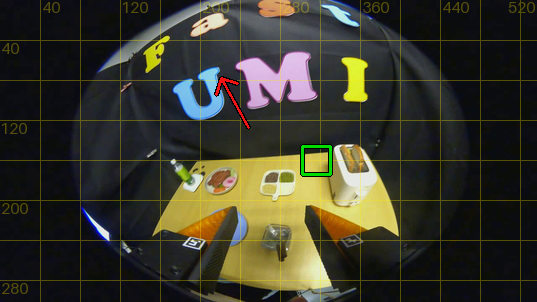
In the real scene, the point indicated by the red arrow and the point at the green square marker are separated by 28.0 inches, point to point.
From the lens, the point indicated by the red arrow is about 22.4 inches away.
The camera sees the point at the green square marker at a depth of 27.5 inches.
